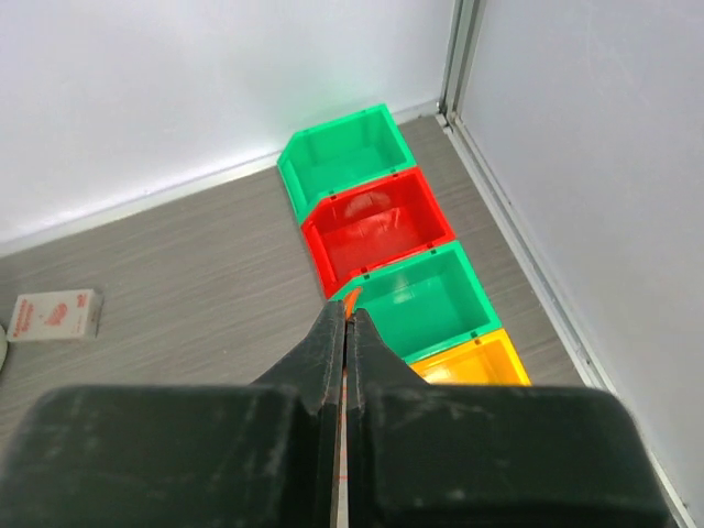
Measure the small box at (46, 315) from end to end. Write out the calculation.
Physical size ≈ 11.6 cm
Opposite edges: (12, 317), (99, 313)
Apparent size = √((99 − 12)² + (317 − 313)²) = 87 px
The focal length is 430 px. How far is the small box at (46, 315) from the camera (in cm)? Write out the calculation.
Depth = focal length × physical size ÷ apparent size = 430 × 11.6 ÷ 87 = 57.3 cm
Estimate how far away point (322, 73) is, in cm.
61.5
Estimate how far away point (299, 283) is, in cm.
61.5
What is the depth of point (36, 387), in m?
0.581
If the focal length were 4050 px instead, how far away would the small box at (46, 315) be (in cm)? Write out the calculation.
Depth = focal length × physical size ÷ apparent size = 4050 × 11.6 ÷ 87 = 540.0 cm
